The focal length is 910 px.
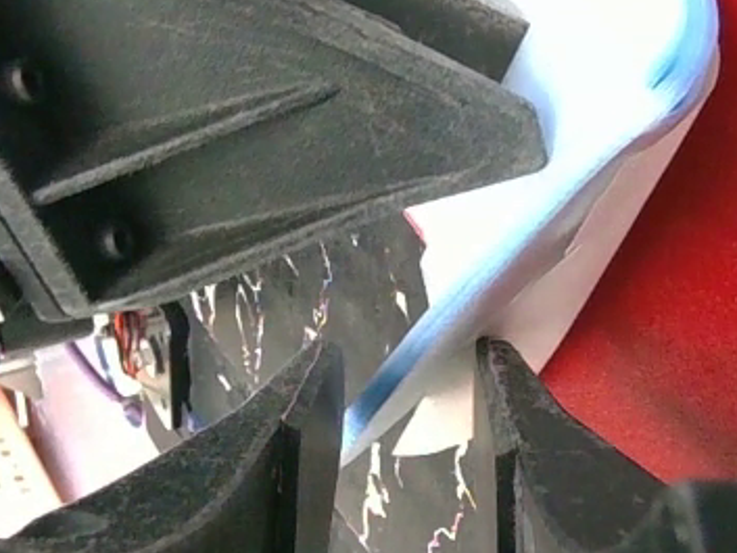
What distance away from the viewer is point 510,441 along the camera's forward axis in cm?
9.7

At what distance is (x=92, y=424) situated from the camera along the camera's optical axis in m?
0.642

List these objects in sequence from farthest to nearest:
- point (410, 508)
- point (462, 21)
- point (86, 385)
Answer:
point (86, 385), point (410, 508), point (462, 21)

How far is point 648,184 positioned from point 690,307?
1.02 inches

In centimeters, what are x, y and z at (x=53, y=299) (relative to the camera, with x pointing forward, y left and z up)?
(15.2, 5.1, -0.4)

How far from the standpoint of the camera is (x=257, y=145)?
145mm

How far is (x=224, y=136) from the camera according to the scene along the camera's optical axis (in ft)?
0.474

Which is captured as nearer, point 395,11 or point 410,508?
point 395,11

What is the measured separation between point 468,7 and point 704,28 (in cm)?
4.9

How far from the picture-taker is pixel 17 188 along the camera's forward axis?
0.453ft

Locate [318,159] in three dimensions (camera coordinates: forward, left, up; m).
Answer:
(0.145, 0.008, 0.019)

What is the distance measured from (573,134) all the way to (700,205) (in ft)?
0.084

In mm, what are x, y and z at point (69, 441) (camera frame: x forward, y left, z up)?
(733, 231, -128)

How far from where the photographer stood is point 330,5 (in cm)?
13.4

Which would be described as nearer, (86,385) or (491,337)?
(491,337)

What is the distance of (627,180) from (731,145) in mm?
18

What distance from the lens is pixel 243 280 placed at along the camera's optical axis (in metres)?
0.331

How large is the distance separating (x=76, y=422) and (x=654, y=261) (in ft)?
2.006

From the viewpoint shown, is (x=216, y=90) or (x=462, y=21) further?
(x=462, y=21)

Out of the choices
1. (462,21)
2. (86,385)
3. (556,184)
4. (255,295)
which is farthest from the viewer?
(86,385)

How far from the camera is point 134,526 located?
0.246 feet

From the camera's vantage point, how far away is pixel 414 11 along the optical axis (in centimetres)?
16.0

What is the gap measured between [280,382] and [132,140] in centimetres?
4.7
